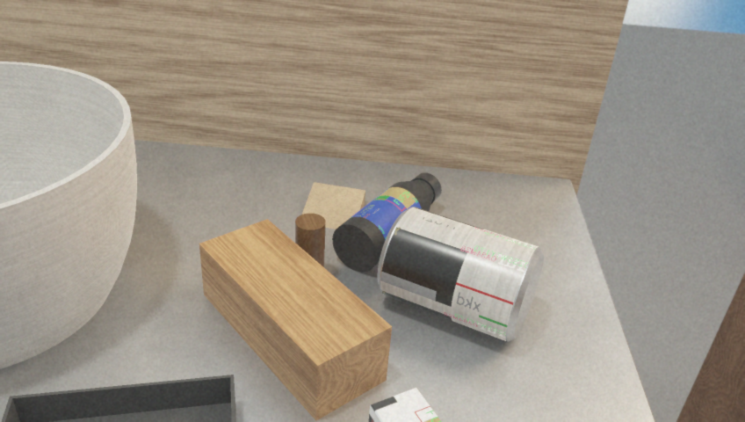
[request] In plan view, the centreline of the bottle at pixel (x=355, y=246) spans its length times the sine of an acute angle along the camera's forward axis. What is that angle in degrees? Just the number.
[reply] 57
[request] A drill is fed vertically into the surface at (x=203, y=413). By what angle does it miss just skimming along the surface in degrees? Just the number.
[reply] 90
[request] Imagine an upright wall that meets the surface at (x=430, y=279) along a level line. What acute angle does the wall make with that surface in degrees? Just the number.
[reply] 19
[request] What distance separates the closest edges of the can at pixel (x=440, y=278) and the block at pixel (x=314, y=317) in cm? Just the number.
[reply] 4
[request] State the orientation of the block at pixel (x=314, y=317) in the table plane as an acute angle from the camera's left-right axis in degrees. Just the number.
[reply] 51
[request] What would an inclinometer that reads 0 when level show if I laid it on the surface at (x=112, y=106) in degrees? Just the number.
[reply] 90
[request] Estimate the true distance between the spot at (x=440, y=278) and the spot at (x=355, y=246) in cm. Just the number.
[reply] 10
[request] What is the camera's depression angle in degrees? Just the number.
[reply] 33
